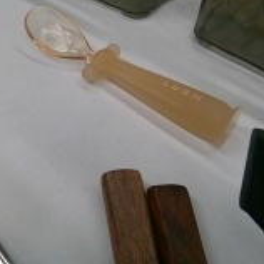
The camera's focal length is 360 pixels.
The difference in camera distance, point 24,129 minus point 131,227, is 3.8 centimeters.
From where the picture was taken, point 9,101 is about 18.2 centimeters away.
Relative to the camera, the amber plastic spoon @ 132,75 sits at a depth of 18.8 centimeters.
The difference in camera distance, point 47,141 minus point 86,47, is -4.5 centimeters.
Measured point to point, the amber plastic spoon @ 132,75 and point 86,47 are 4.3 centimeters apart.
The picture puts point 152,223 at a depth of 14.0 centimeters.
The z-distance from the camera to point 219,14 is 20.0 centimeters.
